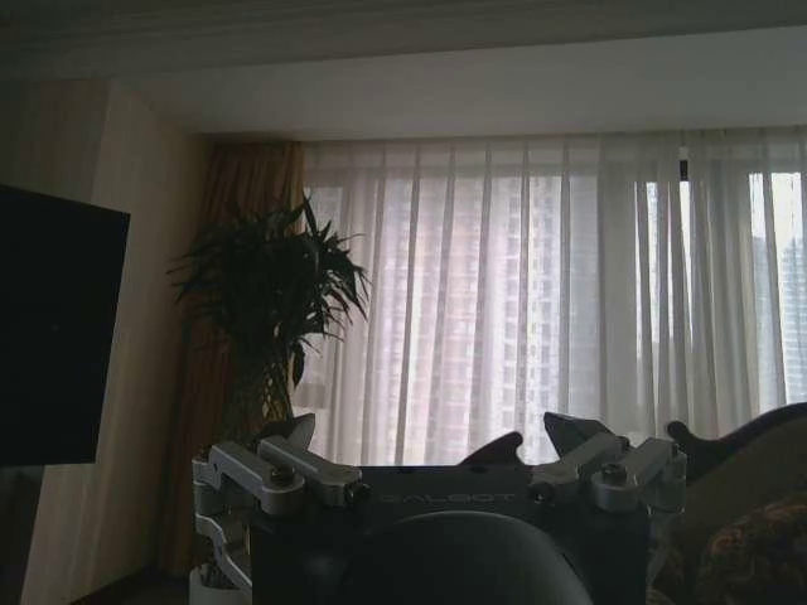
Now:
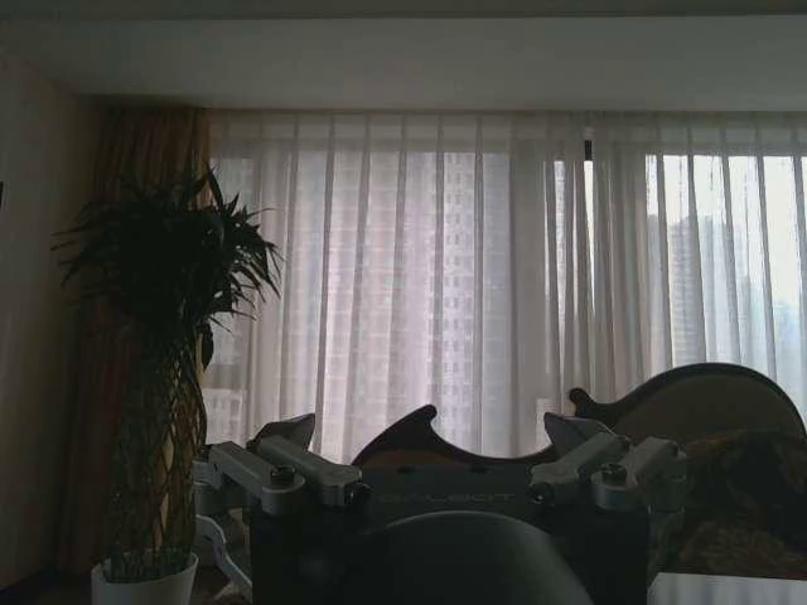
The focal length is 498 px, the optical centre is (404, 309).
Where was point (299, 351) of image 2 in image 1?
[382, 373]
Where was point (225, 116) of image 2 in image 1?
[317, 148]
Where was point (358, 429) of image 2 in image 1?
[439, 453]
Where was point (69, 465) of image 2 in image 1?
[171, 472]
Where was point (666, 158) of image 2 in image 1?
[774, 176]
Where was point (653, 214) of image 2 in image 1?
[759, 237]
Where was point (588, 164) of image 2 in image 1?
[684, 185]
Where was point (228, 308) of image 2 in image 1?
[320, 329]
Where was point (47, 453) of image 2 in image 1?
[152, 459]
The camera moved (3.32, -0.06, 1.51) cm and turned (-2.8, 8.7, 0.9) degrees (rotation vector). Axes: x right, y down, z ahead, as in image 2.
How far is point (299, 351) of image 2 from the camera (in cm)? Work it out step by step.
In image 1: (382, 373)
Lens distortion: small
With the camera's turn undone = (382, 373) rotated by (2.8, -8.7, -0.9) degrees = (306, 350)
Disparity in x = 306 - 299 = 7 px, too small to triangulate
Depth by eye ≈ 247.6 cm
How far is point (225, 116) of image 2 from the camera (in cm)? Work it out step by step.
In image 1: (317, 148)
Lens distortion: small
With the camera's turn undone = (317, 148) rotated by (2.8, -8.7, -0.9) degrees = (231, 116)
Disparity in x = 231 - 225 = 6 px, too small to triangulate
Depth by eye ≈ 257.8 cm
